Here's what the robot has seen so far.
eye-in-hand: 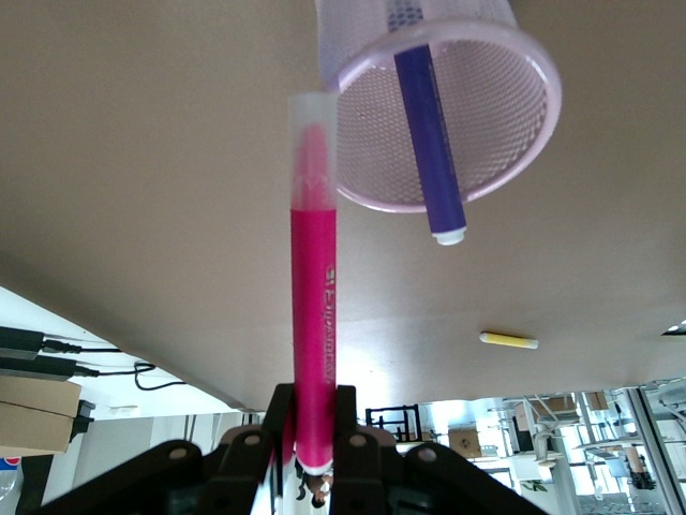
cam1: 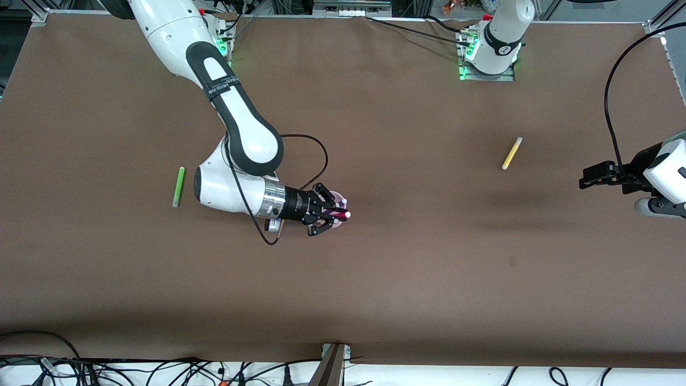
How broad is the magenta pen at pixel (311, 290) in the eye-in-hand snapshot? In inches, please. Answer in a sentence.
The real-world width of the magenta pen at pixel (311, 290) in the eye-in-hand snapshot is close to 0.5 inches.
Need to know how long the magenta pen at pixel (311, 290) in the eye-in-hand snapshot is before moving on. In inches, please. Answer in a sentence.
Tip to tip, the magenta pen at pixel (311, 290) in the eye-in-hand snapshot measures about 5.1 inches.
